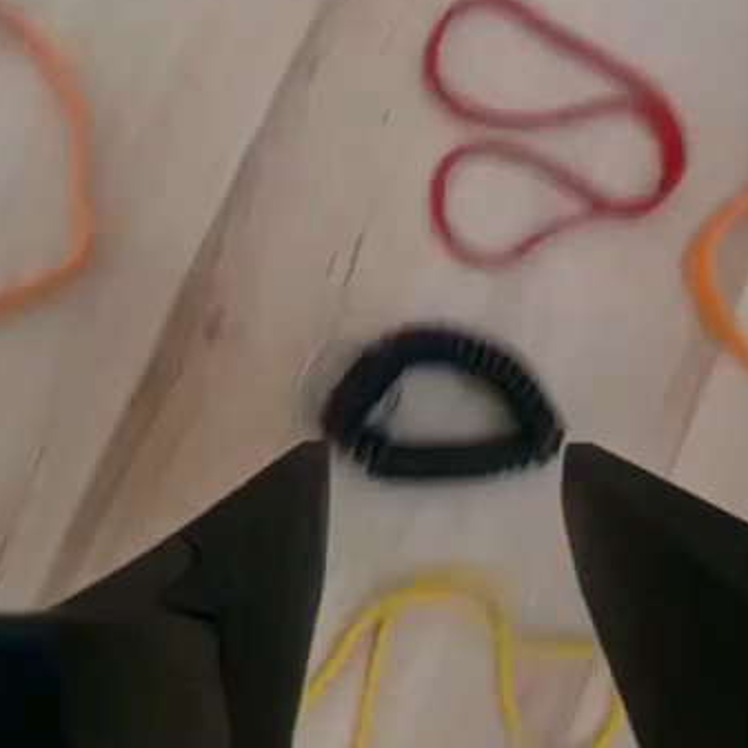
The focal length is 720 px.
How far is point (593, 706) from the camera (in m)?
0.19
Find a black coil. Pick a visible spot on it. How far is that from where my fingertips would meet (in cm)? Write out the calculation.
Where the fingertips would meet: at (452, 480), depth ≈ 11.0 cm
Black coil: at (416, 347), depth ≈ 16.5 cm
Ahead = object depth - fingertip depth = 16.5 - 11.0 = 5.5 cm
Right of the fingertips ≈ -0.3 cm
Down from the fingertips ≈ -2.1 cm
Distance = sqrt(ahead^2 + right^2 + down^2) = sqrt(5.5^2 + (-0.3)^2 + (-2.1)^2) = 5.9 cm
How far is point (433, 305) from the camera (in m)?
0.17
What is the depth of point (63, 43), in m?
0.14
